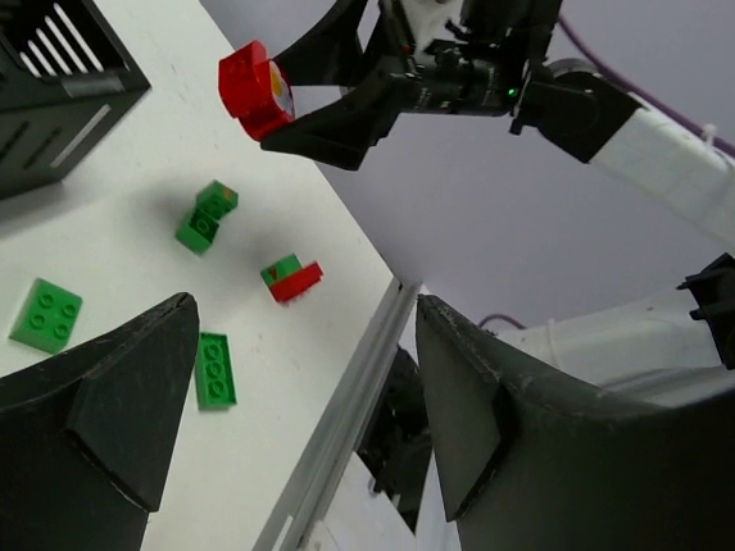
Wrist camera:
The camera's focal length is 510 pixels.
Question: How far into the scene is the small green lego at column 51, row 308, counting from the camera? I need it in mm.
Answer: Approx. 338 mm

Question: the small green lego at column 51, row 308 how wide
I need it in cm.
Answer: Approx. 3.3 cm

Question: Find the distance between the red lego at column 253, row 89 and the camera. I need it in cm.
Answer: Approx. 35.5 cm

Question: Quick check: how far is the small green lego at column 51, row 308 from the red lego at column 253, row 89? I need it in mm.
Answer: Approx. 204 mm

